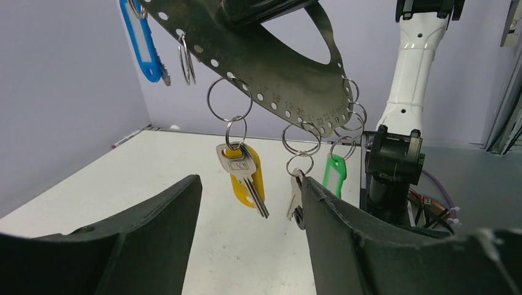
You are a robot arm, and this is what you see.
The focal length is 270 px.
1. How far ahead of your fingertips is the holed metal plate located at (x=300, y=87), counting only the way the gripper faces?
Still 0.043 m.
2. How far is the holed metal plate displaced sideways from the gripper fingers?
0.028 m to the right to line up with the holed metal plate.
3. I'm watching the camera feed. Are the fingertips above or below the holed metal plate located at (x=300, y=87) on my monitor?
In the camera image, the fingertips are below the holed metal plate located at (x=300, y=87).
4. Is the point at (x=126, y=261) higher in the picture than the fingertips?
No.
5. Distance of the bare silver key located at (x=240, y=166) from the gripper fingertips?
About 0.010 m straight-line.
